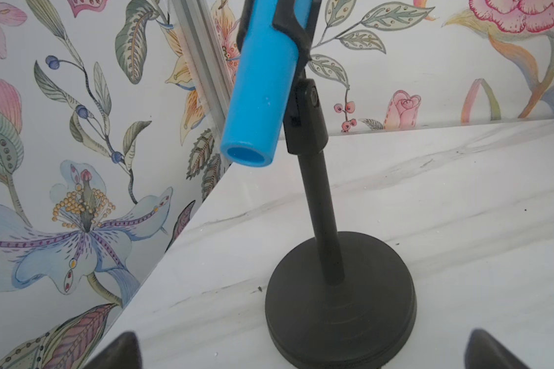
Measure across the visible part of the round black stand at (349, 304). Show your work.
True size ≈ 10.9 cm
Edge pixels: (267, 322), (413, 290)
Apparent size = √((413 − 267)² + (322 − 290)²) = 149 px
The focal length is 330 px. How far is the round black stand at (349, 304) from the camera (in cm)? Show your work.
Distance = focal length × true size ÷ apparent size = 330 × 10.9 ÷ 149 = 24.1 cm
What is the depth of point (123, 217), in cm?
37.6
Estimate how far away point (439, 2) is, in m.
0.421
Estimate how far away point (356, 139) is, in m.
0.469
